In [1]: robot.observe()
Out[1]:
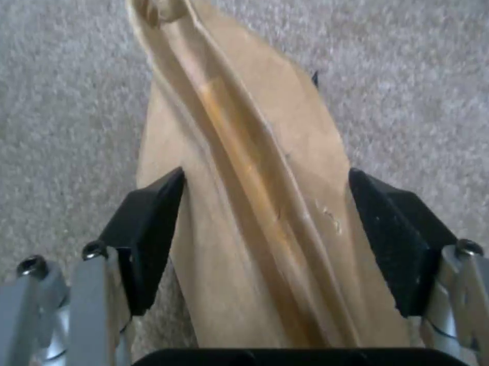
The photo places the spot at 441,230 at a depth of 9 cm.
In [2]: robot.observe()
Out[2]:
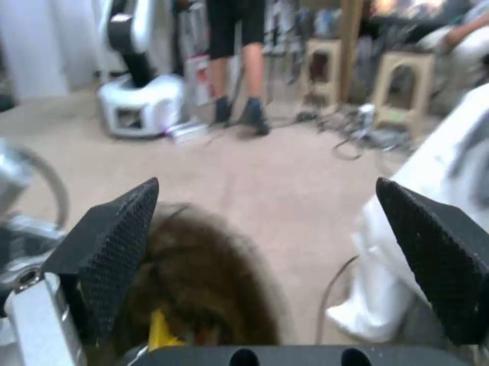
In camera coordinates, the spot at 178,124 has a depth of 160 cm.
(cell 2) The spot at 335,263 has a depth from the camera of 85 cm.
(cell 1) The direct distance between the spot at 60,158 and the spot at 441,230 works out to 19 cm.
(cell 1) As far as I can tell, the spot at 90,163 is 15 cm from the camera.
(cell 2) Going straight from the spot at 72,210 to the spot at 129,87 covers 72 cm.
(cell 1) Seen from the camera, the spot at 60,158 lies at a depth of 15 cm.
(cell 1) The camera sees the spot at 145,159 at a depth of 14 cm.
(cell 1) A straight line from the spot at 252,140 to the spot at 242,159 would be 1 cm long.
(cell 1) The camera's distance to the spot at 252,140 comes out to 13 cm.
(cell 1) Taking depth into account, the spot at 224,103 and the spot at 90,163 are 8 cm apart.
